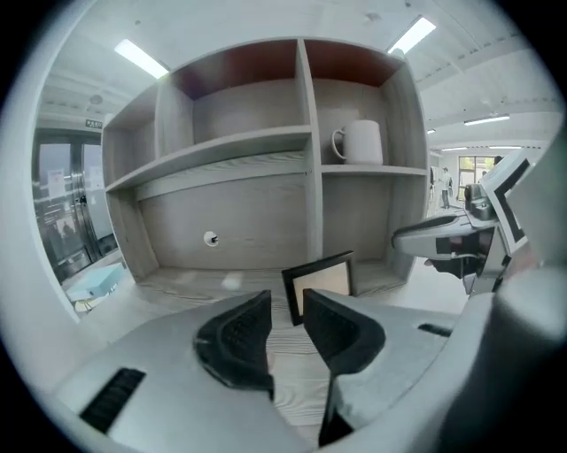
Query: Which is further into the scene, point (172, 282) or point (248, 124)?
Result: point (172, 282)
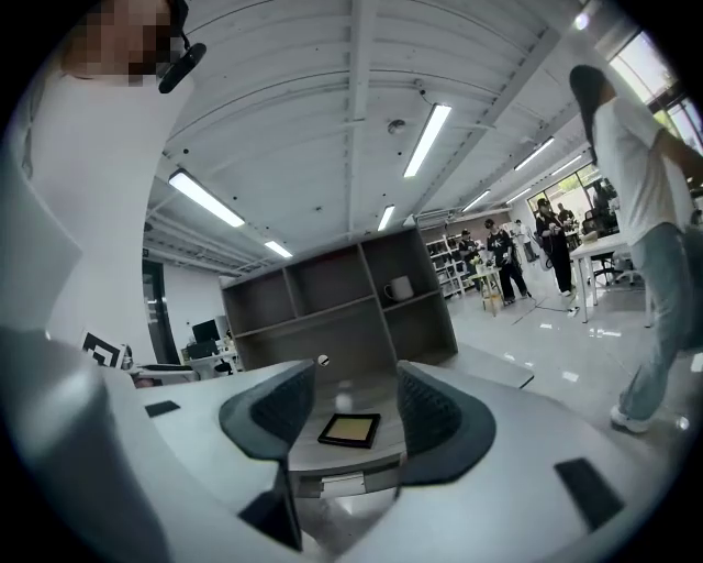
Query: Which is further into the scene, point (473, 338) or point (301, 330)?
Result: point (473, 338)
